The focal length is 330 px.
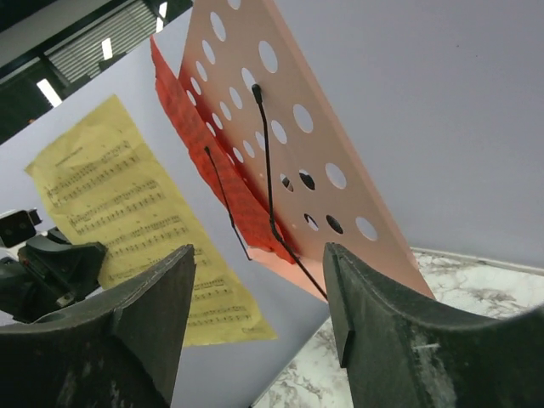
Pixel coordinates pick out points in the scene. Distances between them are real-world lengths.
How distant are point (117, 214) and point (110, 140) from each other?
3.31 inches

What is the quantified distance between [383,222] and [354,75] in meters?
0.594

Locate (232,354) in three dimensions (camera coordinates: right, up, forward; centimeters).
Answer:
(-12.2, -42.6, 95.8)

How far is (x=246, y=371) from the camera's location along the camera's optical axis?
0.973m

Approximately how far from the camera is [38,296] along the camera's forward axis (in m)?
0.468

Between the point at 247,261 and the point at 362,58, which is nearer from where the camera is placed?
the point at 362,58

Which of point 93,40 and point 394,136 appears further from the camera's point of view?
point 93,40

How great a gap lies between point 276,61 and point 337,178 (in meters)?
0.085

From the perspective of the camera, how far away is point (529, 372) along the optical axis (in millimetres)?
37

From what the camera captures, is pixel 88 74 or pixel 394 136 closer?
pixel 394 136

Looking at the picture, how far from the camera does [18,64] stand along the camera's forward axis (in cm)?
210.0

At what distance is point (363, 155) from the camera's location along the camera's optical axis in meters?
0.892

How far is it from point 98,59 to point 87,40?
0.134m

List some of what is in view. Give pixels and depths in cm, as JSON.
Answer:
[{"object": "rack", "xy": [314, 127], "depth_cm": 21.5}]

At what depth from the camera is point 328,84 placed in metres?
0.800

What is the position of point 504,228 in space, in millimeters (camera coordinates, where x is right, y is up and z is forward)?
(480, -46, 689)

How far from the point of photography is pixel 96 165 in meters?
0.323

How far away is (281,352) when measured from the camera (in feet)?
3.317
